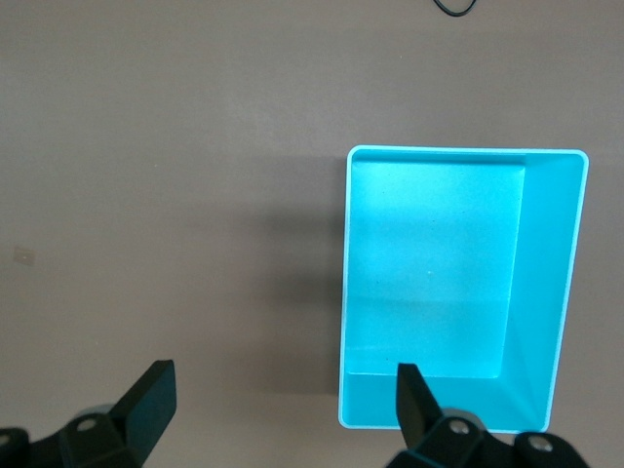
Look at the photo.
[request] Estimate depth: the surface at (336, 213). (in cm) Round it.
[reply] approx. 49 cm
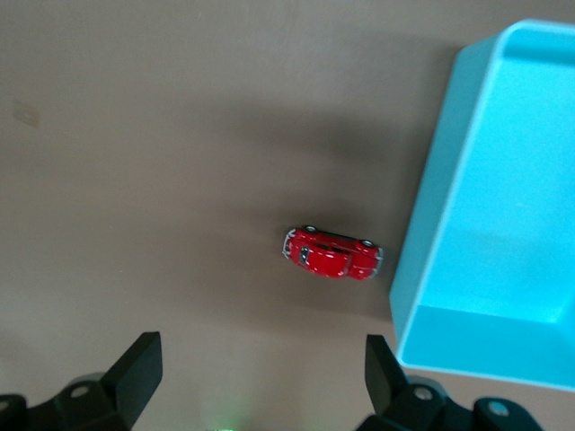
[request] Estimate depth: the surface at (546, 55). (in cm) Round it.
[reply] approx. 32 cm
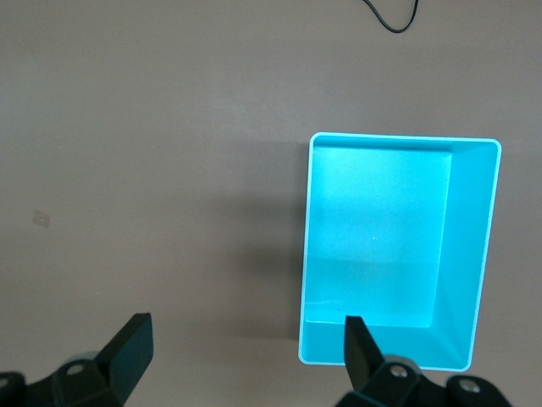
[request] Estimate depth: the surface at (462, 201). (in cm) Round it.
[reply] approx. 48 cm
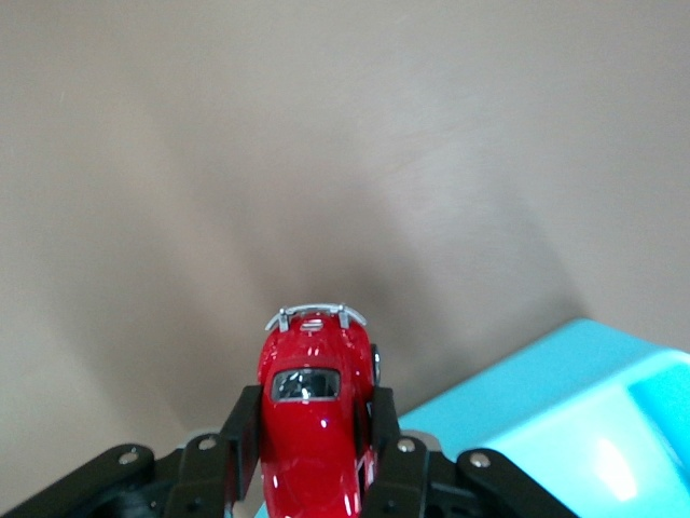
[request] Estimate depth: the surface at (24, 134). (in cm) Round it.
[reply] approx. 33 cm
